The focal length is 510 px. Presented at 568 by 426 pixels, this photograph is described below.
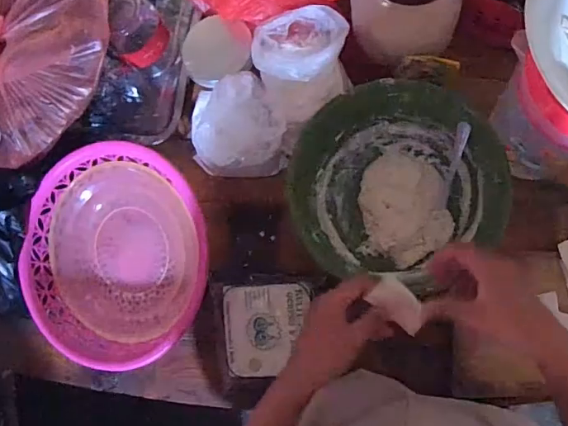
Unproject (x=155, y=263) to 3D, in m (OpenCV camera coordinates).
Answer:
(-0.168, 0.066, 0.642)

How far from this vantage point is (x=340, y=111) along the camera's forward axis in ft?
1.92

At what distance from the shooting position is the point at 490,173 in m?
0.56

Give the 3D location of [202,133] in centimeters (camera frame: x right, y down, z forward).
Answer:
(-9.3, -8.6, 56.0)

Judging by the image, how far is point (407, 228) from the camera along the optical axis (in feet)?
1.95

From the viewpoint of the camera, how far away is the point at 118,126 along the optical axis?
70.0cm

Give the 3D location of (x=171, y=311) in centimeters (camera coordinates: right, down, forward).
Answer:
(-14.0, 11.8, 59.9)

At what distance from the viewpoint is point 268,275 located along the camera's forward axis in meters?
0.61

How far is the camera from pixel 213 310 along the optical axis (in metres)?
0.59

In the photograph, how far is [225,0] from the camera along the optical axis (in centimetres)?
54.1

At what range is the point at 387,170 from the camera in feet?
2.01

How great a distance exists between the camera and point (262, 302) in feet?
1.89
